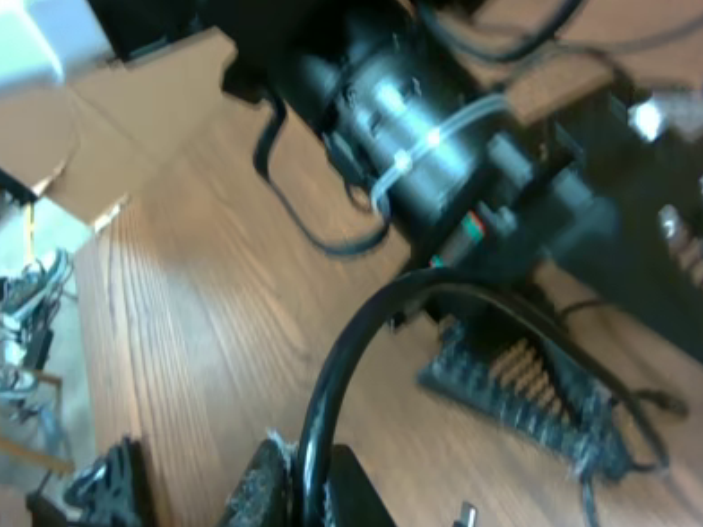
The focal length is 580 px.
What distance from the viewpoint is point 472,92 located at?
18.4cm

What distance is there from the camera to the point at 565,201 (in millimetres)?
144

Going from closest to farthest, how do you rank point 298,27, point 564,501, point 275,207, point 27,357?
point 298,27 < point 564,501 < point 275,207 < point 27,357

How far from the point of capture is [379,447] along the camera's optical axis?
438 mm

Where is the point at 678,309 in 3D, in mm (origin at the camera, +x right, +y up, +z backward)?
(77, -11, -142)

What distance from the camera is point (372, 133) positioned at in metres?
0.190

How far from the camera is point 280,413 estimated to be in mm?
501

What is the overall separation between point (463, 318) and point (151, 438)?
0.448 m

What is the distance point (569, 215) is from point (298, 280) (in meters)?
0.443

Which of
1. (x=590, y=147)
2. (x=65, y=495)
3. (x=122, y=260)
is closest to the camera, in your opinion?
(x=590, y=147)

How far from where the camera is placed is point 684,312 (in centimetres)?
14.2

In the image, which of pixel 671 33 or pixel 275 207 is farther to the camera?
pixel 275 207

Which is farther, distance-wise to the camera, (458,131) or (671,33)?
(671,33)

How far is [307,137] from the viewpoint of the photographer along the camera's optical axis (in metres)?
0.684

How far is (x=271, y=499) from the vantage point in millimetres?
73

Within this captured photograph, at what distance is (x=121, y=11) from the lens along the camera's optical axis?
0.155 meters

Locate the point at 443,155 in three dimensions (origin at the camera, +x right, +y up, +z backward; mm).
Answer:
(28, 33, -179)

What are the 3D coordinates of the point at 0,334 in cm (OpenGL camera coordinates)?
(-154.8, -31.3, -247.5)

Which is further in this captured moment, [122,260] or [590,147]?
[122,260]

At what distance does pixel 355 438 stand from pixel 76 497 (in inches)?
11.69

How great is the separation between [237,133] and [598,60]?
17.69 inches

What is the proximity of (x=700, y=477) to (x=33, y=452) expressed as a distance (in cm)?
206.2

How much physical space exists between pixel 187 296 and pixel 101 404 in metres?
0.153
